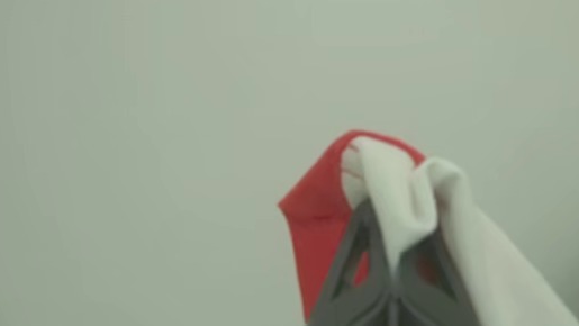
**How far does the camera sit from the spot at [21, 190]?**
About 0.610 m from the camera.

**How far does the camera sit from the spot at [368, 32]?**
About 0.763 m from the camera.

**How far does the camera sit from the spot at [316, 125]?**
About 0.736 m from the camera.

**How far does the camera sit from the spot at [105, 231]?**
About 0.640 m from the camera.

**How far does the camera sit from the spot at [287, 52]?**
About 0.719 m from the camera.

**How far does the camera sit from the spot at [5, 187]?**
About 0.604 m from the camera.

